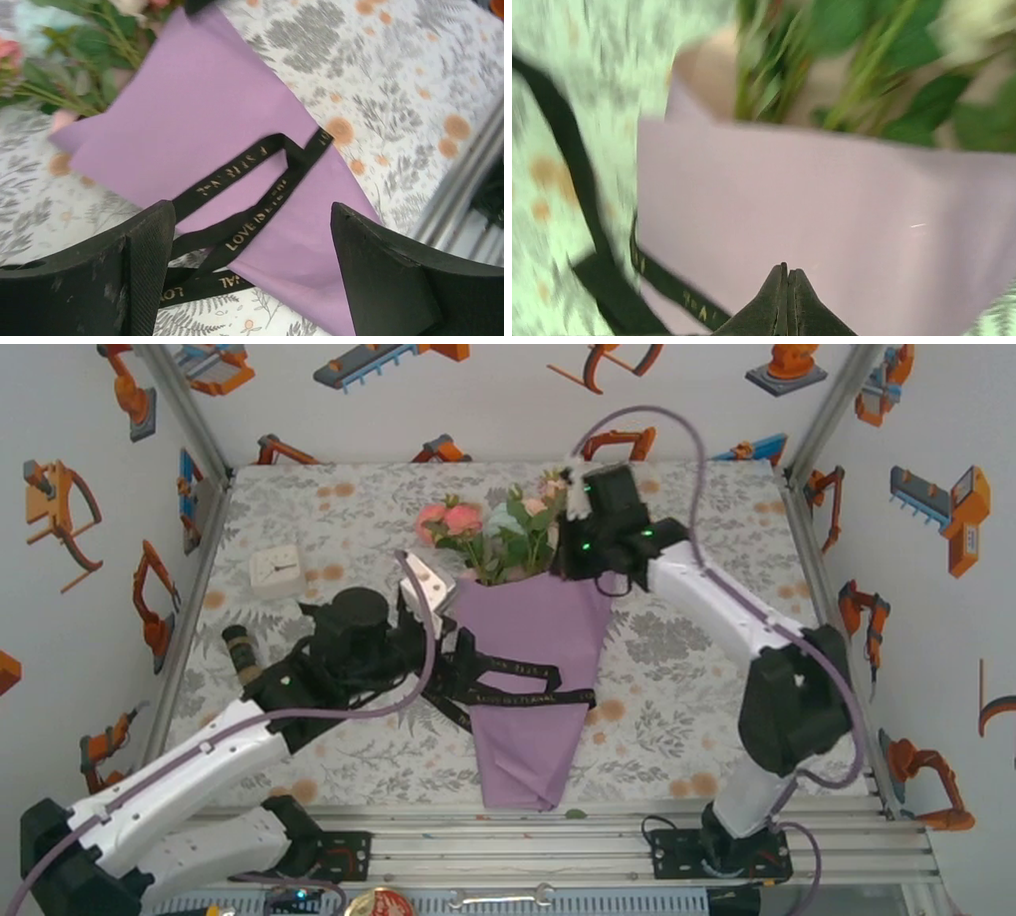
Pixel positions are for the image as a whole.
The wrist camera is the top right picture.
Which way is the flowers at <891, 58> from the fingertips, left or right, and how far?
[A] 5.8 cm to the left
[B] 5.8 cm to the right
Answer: [B] 5.8 cm to the right
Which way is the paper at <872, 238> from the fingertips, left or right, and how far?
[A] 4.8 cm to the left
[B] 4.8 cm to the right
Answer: [B] 4.8 cm to the right
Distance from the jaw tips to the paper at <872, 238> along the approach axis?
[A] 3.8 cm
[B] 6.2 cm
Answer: [B] 6.2 cm
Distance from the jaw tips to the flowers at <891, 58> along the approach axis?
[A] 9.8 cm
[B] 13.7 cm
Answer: [B] 13.7 cm
